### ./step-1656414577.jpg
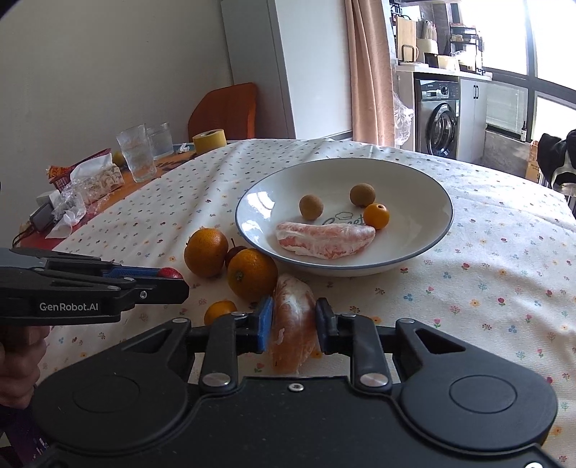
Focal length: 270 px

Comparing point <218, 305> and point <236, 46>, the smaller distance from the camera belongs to point <218, 305>.
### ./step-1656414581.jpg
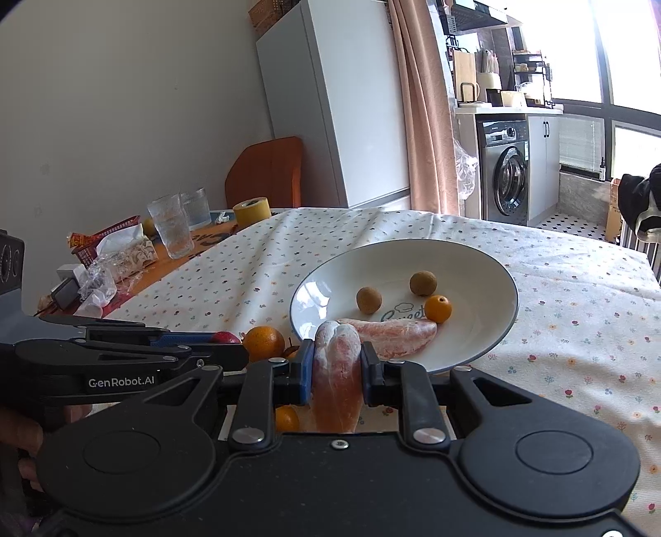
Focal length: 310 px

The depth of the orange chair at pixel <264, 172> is 1255 mm.
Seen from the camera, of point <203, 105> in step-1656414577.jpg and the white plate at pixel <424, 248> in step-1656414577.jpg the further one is point <203, 105> in step-1656414577.jpg.
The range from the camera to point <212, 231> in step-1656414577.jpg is 228 mm.
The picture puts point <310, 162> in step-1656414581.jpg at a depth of 1194 mm.
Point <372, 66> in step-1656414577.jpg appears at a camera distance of 1020 mm.
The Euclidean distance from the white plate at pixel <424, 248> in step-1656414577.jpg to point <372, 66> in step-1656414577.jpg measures 1195 mm.
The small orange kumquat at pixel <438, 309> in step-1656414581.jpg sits 262 mm from the camera.
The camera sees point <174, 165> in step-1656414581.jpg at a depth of 1201 mm.
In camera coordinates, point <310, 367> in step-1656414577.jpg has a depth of 152 mm.
